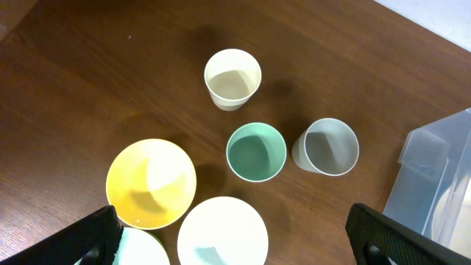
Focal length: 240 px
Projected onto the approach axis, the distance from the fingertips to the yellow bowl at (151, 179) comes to 227 millimetres.
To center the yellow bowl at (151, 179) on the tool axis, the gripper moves 130 millimetres to the left and 153 millimetres down.
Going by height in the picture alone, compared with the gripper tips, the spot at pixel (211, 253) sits lower.
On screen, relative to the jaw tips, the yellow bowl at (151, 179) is higher.
